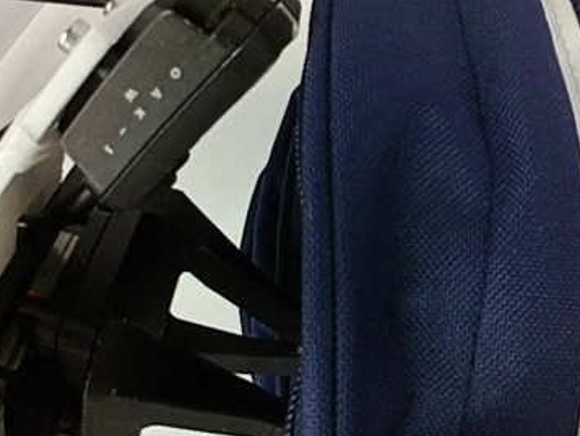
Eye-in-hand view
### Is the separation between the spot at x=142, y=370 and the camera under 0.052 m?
nope

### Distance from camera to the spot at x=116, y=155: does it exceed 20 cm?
nope

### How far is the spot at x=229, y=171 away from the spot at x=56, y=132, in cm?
27.8 cm

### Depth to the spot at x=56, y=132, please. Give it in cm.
10.9 cm

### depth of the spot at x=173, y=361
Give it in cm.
13.2 cm

